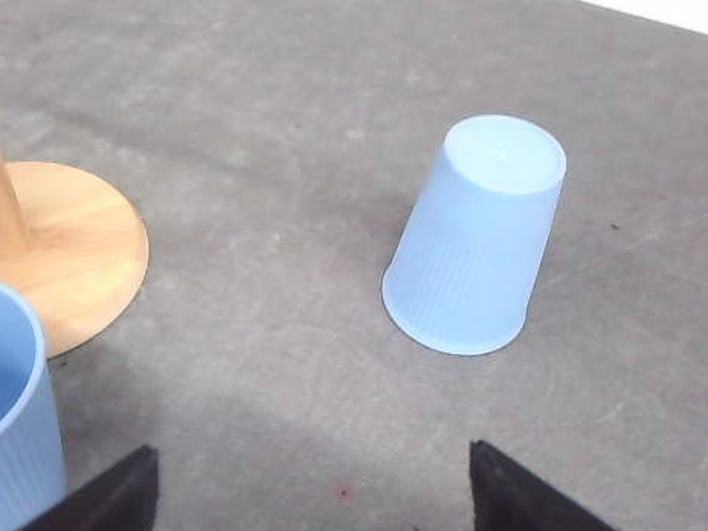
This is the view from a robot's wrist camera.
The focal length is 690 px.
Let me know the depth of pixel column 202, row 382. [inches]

It's 13.8 inches away.

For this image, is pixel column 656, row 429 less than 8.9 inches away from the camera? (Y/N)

N

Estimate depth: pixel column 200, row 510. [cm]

Maybe 30.7 centimeters.

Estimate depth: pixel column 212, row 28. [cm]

Maybe 56.7 centimeters.

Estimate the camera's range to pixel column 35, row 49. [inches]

Looks like 20.6 inches.

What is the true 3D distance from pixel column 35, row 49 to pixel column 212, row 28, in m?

The distance is about 0.137 meters.

